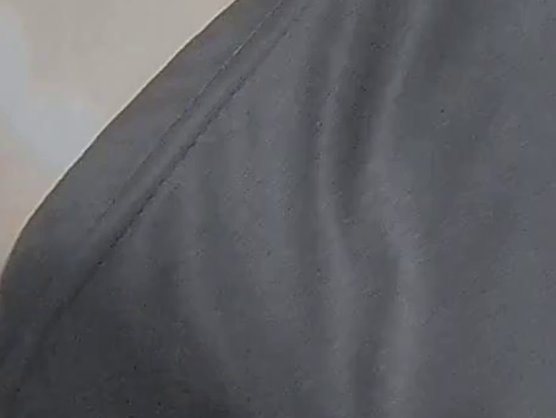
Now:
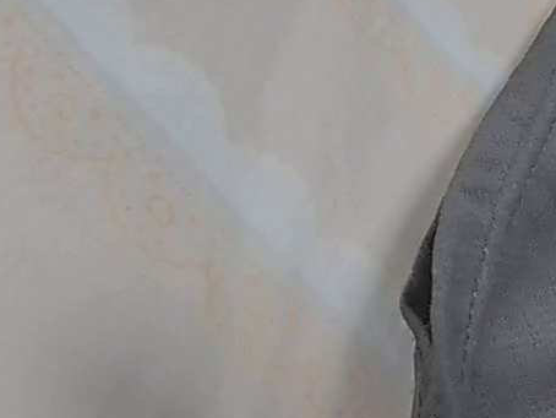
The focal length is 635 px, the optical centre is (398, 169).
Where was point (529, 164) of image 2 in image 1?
[291, 11]
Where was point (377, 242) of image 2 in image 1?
[104, 87]
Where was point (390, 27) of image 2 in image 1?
out of view
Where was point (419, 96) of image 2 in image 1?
out of view
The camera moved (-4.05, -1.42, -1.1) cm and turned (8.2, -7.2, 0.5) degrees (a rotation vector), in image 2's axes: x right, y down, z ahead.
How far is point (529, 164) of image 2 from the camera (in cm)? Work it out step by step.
Match in image 1: (291, 11)
Lens distortion: small
Without the rotation = (291, 11) rotated by (-8.2, 7.2, -0.5) degrees = (373, 107)
Parallax in x = 373 − 529 = -156 px
Pixels from centre = 373 − 398 = -25 px
Depth = (focal length × move right − pixels from centre × move ahead) ÷ parallax = (635 × (-4.05) − (-25) × (-1.1)) ÷ (-156) = (-2571.75 − 27.5) ÷ (-156) = -2599.25 ÷ (-156) = 16.7 cm
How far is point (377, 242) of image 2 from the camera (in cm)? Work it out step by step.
Match in image 1: (104, 87)
Lens distortion: too large to triangulate
Estimated depth ≈ 14.4 cm
